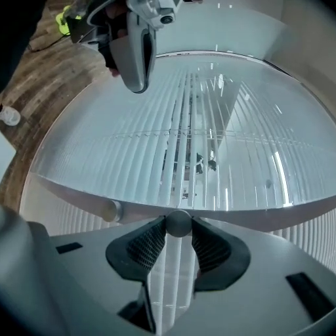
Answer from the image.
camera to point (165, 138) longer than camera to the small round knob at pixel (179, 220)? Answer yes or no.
Yes

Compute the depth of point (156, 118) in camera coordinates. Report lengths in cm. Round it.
25 centimetres

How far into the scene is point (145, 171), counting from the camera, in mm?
197 millimetres

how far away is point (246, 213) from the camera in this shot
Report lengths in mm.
110 millimetres

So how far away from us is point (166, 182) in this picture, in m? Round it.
0.18 metres

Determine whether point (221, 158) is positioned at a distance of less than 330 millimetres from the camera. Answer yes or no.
Yes

